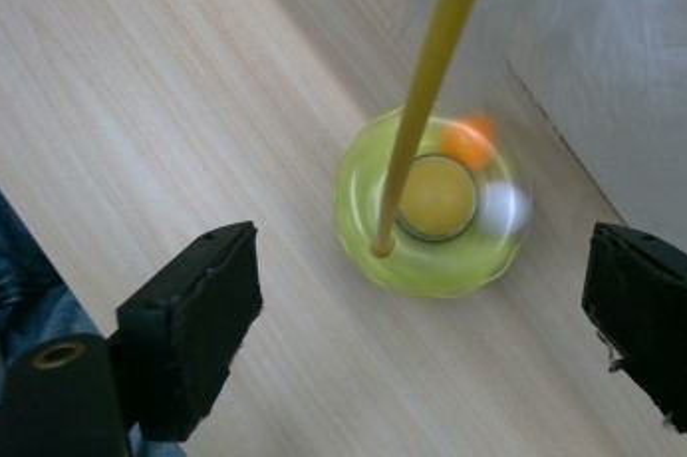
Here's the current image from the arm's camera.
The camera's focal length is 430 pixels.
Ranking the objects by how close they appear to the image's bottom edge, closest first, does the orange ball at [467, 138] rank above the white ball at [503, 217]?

No

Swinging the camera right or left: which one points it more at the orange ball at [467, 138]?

Right

